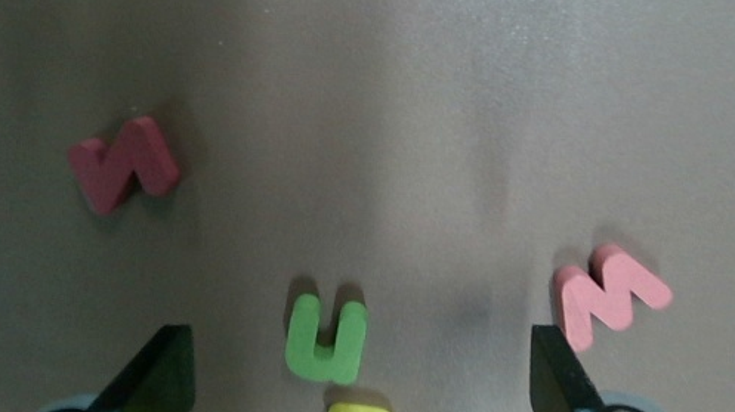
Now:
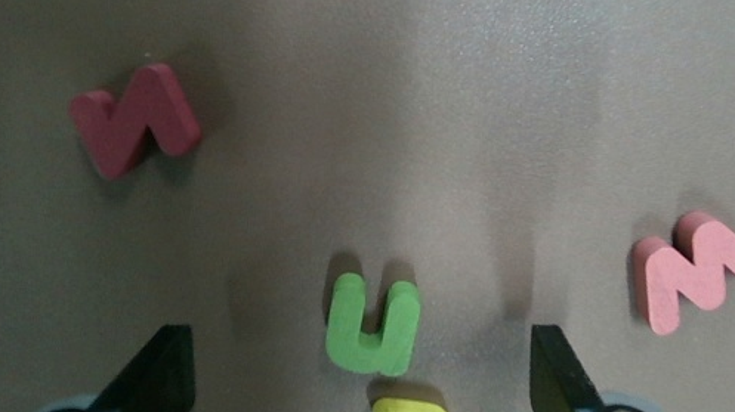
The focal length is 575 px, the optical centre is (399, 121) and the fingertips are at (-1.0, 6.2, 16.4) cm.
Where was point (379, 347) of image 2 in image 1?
[331, 358]
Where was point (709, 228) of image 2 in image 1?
[617, 258]
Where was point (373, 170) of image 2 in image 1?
[329, 206]
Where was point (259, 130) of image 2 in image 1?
[230, 172]
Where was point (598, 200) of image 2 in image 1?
[524, 232]
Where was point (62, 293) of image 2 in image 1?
[59, 311]
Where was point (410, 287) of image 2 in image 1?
[359, 306]
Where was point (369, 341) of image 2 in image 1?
[324, 353]
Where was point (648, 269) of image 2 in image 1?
[564, 294]
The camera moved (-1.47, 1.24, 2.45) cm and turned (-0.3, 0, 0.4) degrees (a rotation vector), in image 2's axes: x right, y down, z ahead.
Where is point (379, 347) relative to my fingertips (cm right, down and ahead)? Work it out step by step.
Match in image 1: (331, 358)
Lens distortion: small
Without the rotation = (331, 358) rotated by (0.3, 0, -0.4) degrees = (333, 355)
Shift in x = 333 - 379 = -46 px
Pixels from centre = 333 - 399 = -66 px
Depth = (focal length · move right - pixels from centre · move ahead) / shift = (575 · (-1.47) - (-66) · 2.45) / (-46) = (-845.25 - (-161.7)) / (-46) = -683.55 / (-46) = 14.9 cm
Right of the camera = (x - centre x) · depth / focal length = (379 - 399) · 14.9 / 575 = -0.5 cm
Down from the camera = (y - centre y) · depth / focal length = (347 - 121) · 14.9 / 575 = 5.9 cm
Offset = (right, down, depth) - fingertips = (-0.5, 5.9, 14.9) - (-1.0, 6.2, 16.4) = (0.5, -0.3, -1.5) cm
Between the fingers? yes
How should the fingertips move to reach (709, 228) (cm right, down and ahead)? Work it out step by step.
Match in image 1: (617, 258)
Lens distortion: small
Without the rotation = (617, 258) rotated by (0.3, 0, -0.4) degrees = (618, 253)
Shift in x = 618 - 709 = -91 px
Pixels from centre = 618 - 399 = 219 px
Depth = (focal length · move right - pixels from centre · move ahead) / shift = (575 · (-1.47) - 219 · 2.45) / (-91) = (-845.25 - 536.55) / (-91) = -1381.8 / (-91) = 15.2 cm
Right of the camera = (x - centre x) · depth / focal length = (709 - 399) · 15.2 / 575 = 8.2 cm
Down from the camera = (y - centre y) · depth / focal length = (228 - 121) · 15.2 / 575 = 2.8 cm
Offset = (right, down, depth) - fingertips = (8.2, 2.8, 15.2) - (-1.0, 6.2, 16.4) = (9.2, -3.4, -1.2) cm
Between the fingers? no
